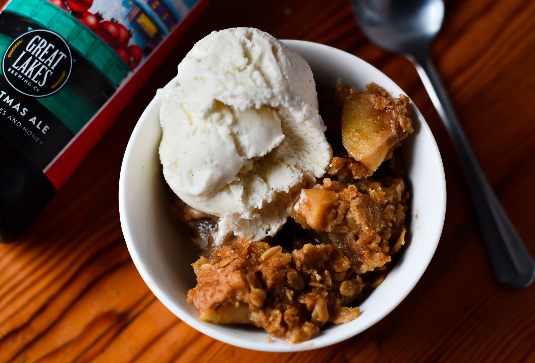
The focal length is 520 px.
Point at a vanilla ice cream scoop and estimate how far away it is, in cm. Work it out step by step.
Pixel: (242, 130)
Edges: (238, 28), (245, 234)
Apparent size = √((245 - 238)² + (234 - 28)²) = 206 px
Physical size ≈ 6.7 cm
Depth = focal length · physical size / apparent size = 520 · 6.7 / 206 = 16.9 cm
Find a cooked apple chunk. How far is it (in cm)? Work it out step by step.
Pixel: (372, 122)
Edges: (339, 78), (384, 160)
Apparent size = √((384 - 339)² + (160 - 78)²) = 94 px
Physical size ≈ 3.1 cm
Depth = focal length · physical size / apparent size = 520 · 3.1 / 94 = 17.1 cm
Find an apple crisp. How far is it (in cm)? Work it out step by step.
Pixel: (316, 231)
Edges: (239, 323), (408, 100)
Apparent size = √((408 - 239)² + (323 - 100)²) = 280 px
Physical size ≈ 9.2 cm
Depth = focal length · physical size / apparent size = 520 · 9.2 / 280 = 17.1 cm
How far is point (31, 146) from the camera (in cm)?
19.3
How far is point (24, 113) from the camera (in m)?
0.192
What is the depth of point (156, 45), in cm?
21.6
